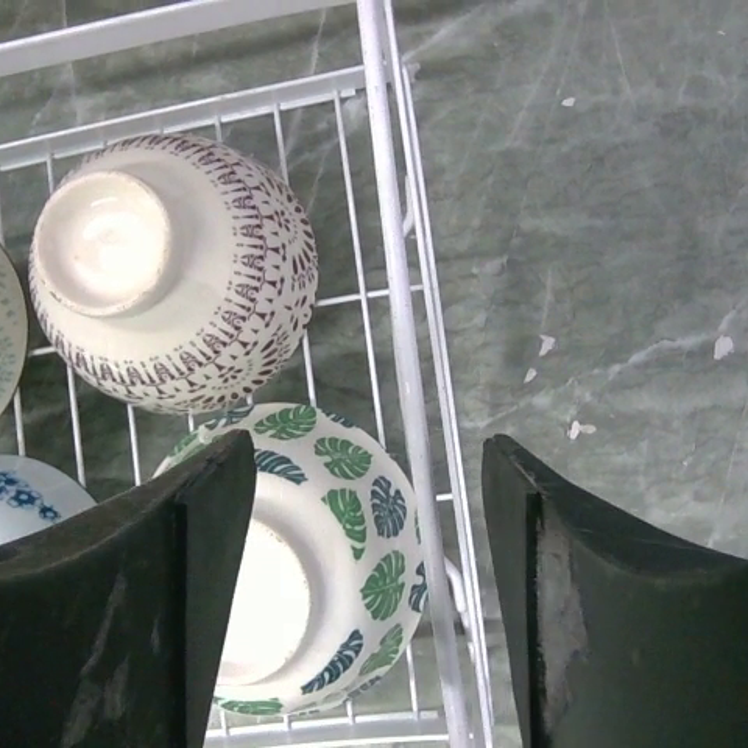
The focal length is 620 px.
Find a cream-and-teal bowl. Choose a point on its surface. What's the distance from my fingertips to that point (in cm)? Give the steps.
Where the fingertips would meet: pixel (379, 438), depth ~ 14.9 cm
Cream-and-teal bowl: pixel (329, 592), depth ~ 19.5 cm
Forward = object depth - fingertip depth = 19.5 - 14.9 = 4.6 cm
Right of the fingertips ~ -1.7 cm
Down from the fingertips ~ 5.4 cm
Straight-line distance = sqrt(forward**2 + right**2 + down**2) = sqrt(4.6**2 + (-1.7)**2 + 5.4**2) = 7.3 cm
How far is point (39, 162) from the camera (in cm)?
31.7
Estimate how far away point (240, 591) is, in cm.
19.1
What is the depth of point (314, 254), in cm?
24.1
